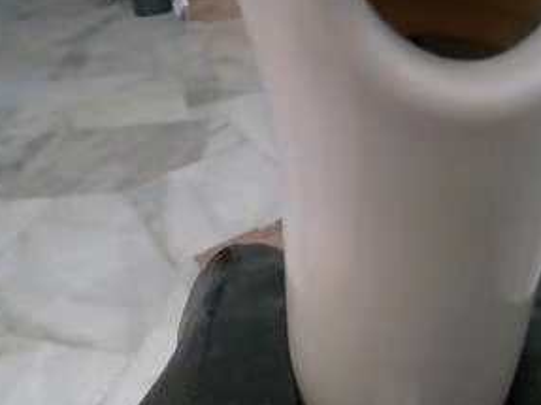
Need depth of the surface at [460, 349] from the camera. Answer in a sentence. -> That's 5.9 cm.
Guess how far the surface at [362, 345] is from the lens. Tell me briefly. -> About 6.0 cm.
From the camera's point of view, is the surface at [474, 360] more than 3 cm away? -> Yes.
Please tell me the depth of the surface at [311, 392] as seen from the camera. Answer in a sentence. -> The camera is 6.6 cm from the surface at [311, 392].
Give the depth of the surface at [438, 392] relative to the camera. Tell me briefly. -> Around 6.1 cm.
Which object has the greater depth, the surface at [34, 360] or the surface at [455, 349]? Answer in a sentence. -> I'd go with the surface at [34, 360].
